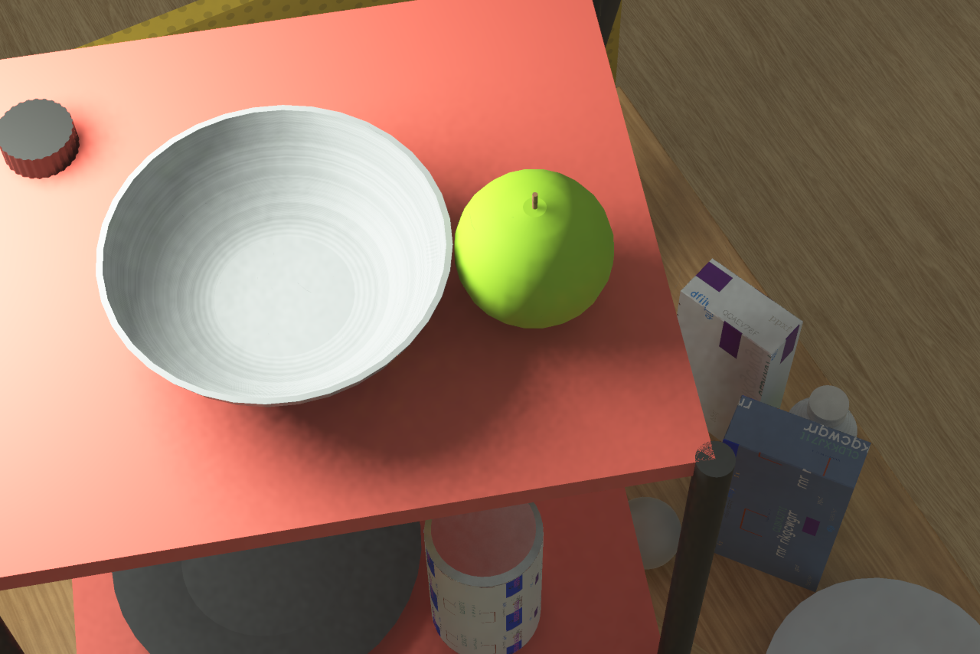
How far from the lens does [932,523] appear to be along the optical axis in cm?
214.9

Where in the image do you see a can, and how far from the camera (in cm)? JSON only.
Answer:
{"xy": [485, 578], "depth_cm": 98.5}

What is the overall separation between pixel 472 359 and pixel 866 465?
0.706 m

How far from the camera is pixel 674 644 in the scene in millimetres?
1015

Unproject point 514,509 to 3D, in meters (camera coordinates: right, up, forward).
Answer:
(0.013, -0.101, 1.004)

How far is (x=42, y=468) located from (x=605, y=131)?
32.7 cm

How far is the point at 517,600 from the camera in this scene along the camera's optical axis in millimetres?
1018

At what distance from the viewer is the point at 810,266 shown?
2335mm

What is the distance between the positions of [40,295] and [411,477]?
20.8 centimetres

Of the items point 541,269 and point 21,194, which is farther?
point 21,194

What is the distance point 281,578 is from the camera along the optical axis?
3.648 ft

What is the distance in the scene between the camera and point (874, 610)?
140.9cm

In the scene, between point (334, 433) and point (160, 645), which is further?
point (160, 645)

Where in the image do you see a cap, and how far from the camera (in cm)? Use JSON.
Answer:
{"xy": [38, 138], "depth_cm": 91.3}

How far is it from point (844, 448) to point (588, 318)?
0.466 meters

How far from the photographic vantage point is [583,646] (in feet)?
3.582

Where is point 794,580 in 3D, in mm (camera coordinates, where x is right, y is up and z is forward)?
(240, -200, 1429)

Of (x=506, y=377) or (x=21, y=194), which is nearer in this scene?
(x=506, y=377)

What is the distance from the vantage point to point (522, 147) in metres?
0.927
